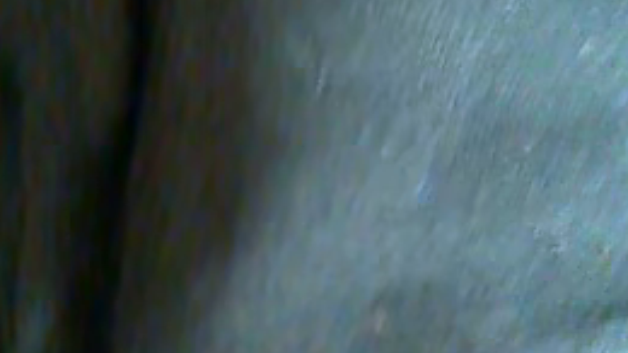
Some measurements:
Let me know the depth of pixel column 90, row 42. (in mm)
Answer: 64
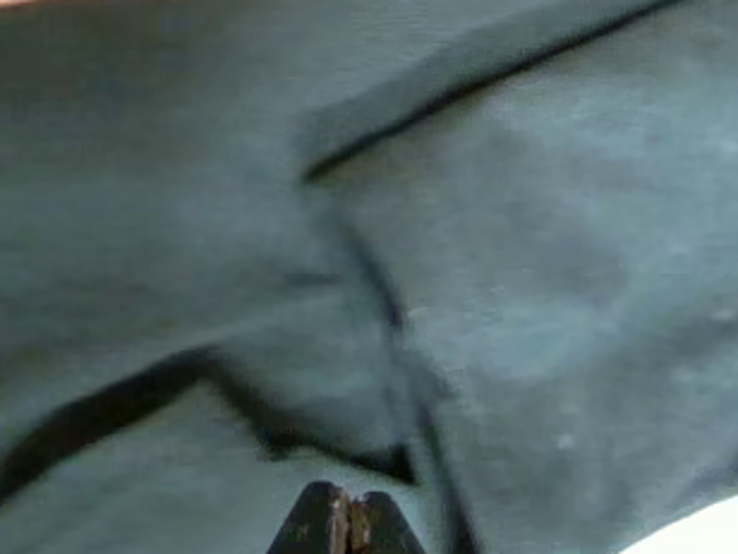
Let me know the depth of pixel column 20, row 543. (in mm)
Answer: 179
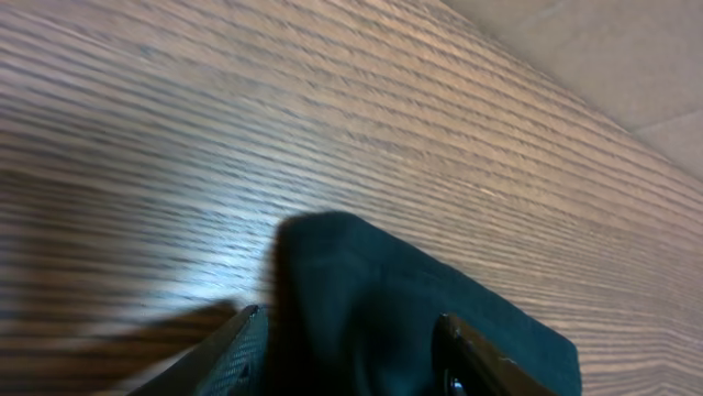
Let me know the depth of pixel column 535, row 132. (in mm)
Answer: 196
